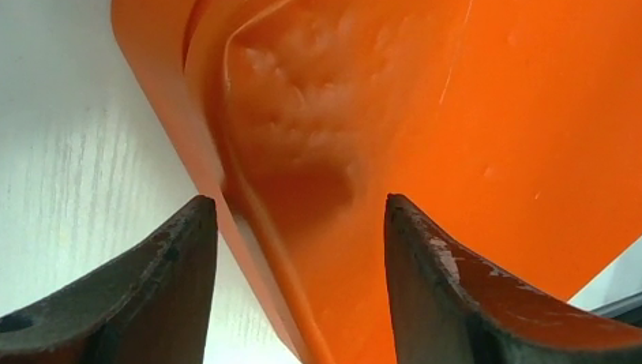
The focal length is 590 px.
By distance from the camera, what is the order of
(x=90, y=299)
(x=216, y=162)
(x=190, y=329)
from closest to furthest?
(x=90, y=299)
(x=190, y=329)
(x=216, y=162)

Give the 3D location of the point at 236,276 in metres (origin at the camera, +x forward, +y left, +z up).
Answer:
(0.227, 0.032, -0.035)

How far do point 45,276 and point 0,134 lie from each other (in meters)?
0.048

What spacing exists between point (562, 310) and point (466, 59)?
85 mm

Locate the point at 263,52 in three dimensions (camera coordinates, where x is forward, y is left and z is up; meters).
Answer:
(0.117, 0.012, 0.026)

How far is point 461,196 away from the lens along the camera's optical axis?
0.177 metres

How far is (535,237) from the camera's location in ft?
0.695

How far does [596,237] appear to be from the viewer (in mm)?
238

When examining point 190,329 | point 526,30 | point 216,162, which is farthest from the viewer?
point 526,30

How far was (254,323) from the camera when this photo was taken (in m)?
0.242

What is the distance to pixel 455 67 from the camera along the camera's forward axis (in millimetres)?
150

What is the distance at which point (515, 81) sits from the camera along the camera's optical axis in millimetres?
166

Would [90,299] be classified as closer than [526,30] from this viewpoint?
Yes

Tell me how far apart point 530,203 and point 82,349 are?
169 mm

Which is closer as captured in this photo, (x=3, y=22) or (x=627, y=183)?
(x=3, y=22)

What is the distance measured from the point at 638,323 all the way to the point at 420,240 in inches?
17.02

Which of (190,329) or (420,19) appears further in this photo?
(420,19)

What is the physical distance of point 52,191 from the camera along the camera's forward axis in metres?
0.172

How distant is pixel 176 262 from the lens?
10.1cm

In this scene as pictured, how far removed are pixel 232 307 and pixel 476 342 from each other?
0.171 meters

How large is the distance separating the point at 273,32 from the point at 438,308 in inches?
2.43

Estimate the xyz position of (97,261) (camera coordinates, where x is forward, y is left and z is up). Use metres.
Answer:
(0.190, 0.072, -0.025)

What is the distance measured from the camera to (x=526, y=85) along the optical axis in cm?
17.0
